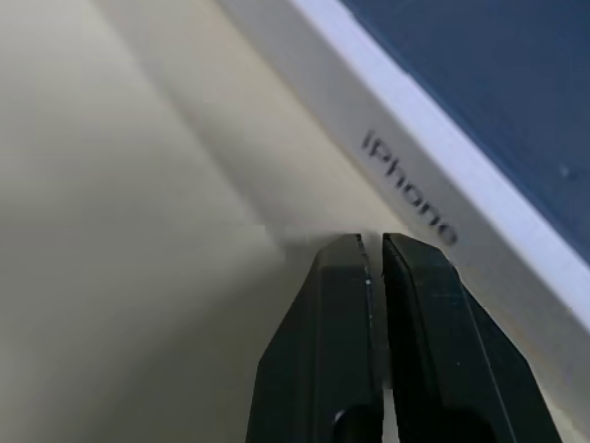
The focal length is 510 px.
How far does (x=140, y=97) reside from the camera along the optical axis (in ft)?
0.356

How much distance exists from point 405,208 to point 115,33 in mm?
75

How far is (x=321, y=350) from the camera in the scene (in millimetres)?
64

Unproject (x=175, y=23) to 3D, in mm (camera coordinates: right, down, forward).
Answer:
(-27, -46, 116)

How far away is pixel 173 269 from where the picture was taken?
9.6 cm

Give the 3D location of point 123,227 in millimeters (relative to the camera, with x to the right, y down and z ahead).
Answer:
(-32, 1, 98)

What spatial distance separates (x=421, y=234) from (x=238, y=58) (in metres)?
0.058

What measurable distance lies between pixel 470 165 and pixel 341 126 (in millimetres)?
30

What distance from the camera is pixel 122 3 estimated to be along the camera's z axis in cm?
11.6

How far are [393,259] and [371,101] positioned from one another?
31 millimetres

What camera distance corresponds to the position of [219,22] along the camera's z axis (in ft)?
0.388

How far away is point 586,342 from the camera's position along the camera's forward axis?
80 millimetres

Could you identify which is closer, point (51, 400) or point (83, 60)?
point (51, 400)

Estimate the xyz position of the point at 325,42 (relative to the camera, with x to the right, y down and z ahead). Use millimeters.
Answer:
(6, -35, 96)

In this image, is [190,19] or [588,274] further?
[190,19]

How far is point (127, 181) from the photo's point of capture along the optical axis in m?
0.101

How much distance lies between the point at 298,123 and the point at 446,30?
37 mm

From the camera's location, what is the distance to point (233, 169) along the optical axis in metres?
0.106

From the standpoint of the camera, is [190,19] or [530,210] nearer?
[530,210]

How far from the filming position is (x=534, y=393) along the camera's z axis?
0.060m
